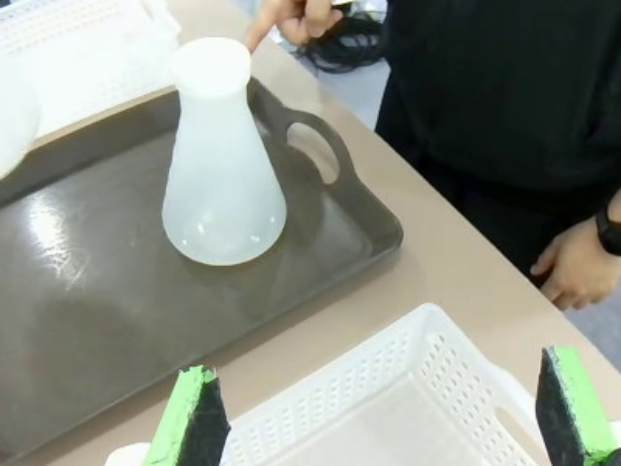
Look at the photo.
Guess how far the spot at pixel (x=92, y=401) is from the lens.
385mm
Where along the depth axis is the spot at pixel (x=432, y=101), counting from the camera?
589mm
Does the spot at pixel (x=89, y=135) appear closer to the camera than the spot at pixel (x=587, y=62) in this picture?
No
Need the camera-distance difference: the spot at pixel (x=33, y=336) minus the spot at pixel (x=607, y=459).
324mm
What's the distance from my viewpoint to the spot at pixel (x=464, y=368)?
354mm
